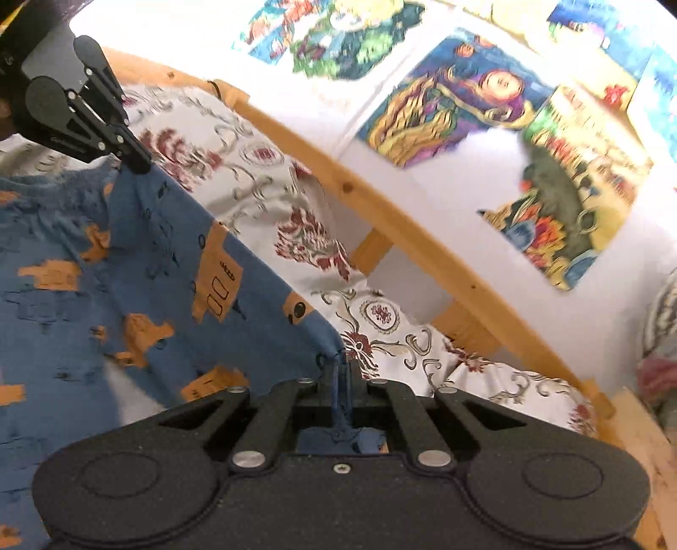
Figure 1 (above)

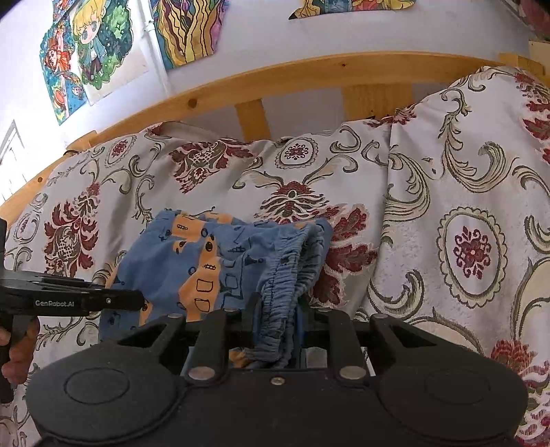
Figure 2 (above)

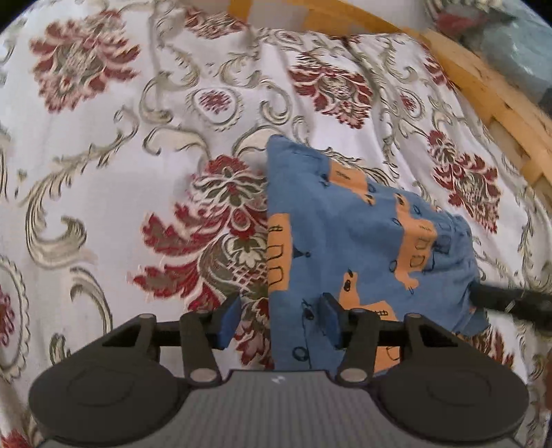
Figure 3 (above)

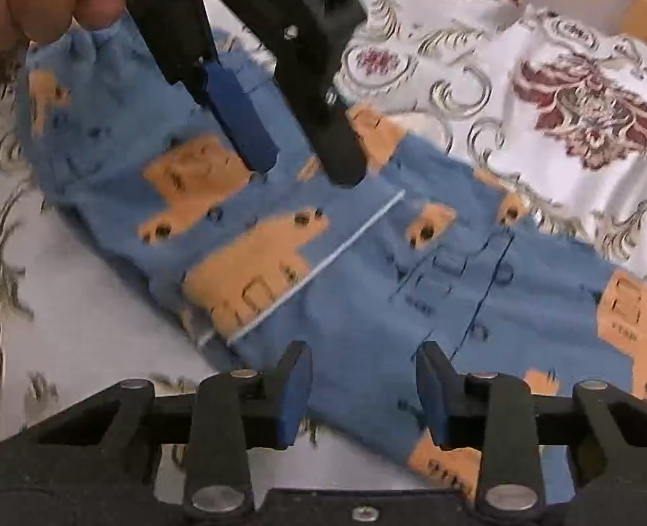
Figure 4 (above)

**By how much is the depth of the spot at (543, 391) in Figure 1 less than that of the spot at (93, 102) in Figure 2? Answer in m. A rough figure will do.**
0.15

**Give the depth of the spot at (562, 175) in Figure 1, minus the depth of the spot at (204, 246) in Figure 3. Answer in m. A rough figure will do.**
0.28

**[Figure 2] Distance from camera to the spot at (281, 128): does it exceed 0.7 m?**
nope

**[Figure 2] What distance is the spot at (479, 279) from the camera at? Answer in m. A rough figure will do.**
0.15

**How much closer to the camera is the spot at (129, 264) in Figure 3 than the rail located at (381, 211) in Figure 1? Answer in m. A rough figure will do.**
0.40

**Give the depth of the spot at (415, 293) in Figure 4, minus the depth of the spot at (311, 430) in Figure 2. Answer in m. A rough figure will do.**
0.19

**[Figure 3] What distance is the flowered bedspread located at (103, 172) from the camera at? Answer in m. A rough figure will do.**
0.18

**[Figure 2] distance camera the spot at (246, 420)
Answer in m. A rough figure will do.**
0.04

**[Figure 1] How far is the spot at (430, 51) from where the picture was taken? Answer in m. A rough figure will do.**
0.51

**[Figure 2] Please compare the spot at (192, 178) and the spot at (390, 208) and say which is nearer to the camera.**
spot at (390, 208)

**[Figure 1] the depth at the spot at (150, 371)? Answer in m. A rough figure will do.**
0.24

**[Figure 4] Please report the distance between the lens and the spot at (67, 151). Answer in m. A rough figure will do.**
0.24

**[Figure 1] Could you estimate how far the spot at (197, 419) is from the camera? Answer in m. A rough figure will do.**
0.07

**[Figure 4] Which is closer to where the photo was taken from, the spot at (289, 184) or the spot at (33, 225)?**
spot at (33, 225)

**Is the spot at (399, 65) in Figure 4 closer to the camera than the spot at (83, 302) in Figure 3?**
nope

